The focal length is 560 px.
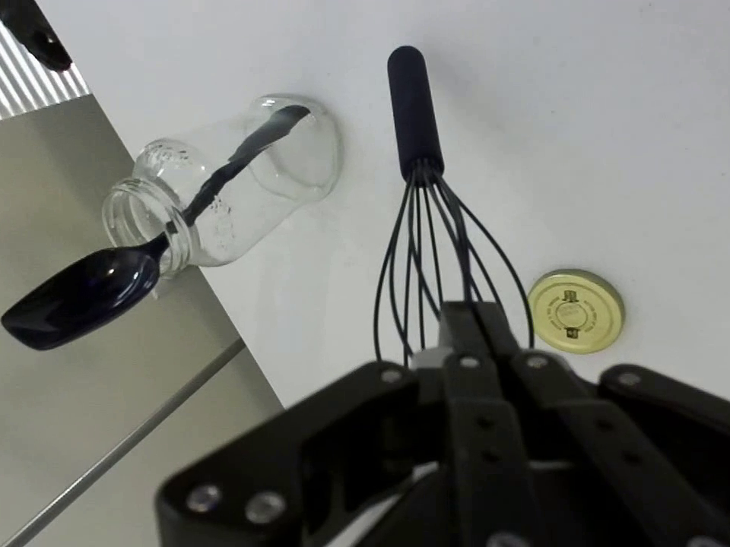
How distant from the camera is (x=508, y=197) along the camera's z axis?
39.1cm

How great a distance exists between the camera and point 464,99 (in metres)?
0.371

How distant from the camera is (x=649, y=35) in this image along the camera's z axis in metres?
0.302

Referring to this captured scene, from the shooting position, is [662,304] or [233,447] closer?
[233,447]

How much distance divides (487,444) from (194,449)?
1089mm

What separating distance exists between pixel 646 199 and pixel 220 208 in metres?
0.262

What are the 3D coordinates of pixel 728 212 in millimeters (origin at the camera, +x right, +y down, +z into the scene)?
(213, -36, 325)

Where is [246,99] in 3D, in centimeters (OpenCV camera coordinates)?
(-9.8, -14.4, 46.6)

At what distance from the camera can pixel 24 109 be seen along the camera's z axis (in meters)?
0.973

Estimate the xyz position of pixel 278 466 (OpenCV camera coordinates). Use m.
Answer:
(-0.014, 0.032, 0.092)

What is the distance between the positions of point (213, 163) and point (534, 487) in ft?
1.005

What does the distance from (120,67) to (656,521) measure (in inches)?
22.54

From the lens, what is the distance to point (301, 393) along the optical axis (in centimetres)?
64.2

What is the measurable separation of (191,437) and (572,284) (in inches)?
35.02

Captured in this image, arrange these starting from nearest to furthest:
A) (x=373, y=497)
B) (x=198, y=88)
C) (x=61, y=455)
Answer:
1. (x=373, y=497)
2. (x=198, y=88)
3. (x=61, y=455)

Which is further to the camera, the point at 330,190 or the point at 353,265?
the point at 353,265

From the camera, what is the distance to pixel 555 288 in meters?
0.397

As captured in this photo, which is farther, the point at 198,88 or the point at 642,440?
the point at 198,88

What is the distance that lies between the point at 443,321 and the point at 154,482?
100.1 cm

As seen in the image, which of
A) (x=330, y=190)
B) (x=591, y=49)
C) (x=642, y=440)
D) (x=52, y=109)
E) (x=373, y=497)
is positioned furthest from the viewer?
(x=52, y=109)

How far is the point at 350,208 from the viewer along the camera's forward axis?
1.533 feet

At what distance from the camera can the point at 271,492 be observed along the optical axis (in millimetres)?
87

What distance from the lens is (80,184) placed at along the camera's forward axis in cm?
97.5
